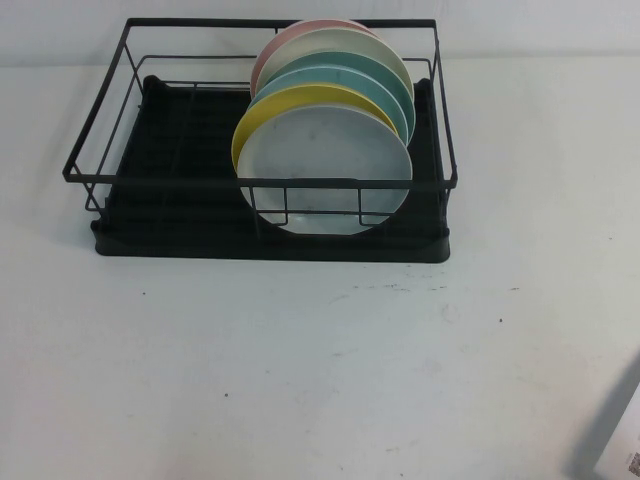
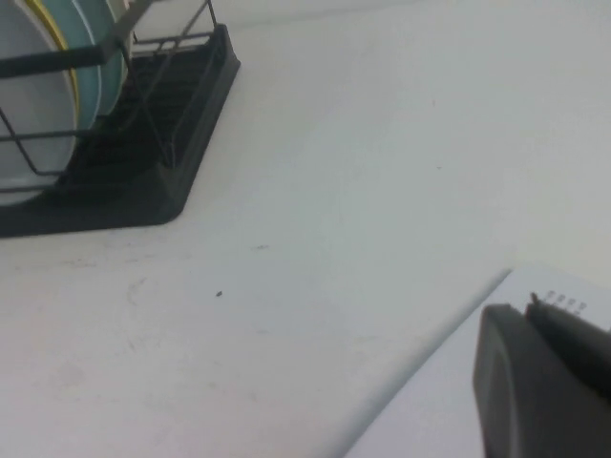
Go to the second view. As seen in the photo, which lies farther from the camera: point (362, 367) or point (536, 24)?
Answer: point (536, 24)
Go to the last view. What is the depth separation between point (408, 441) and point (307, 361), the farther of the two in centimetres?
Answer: 5.3 centimeters
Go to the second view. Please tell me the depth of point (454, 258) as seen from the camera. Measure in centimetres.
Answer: 34.9 centimeters
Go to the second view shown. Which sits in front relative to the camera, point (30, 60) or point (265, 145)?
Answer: point (30, 60)
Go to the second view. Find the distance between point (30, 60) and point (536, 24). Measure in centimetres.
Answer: 49.8 centimeters
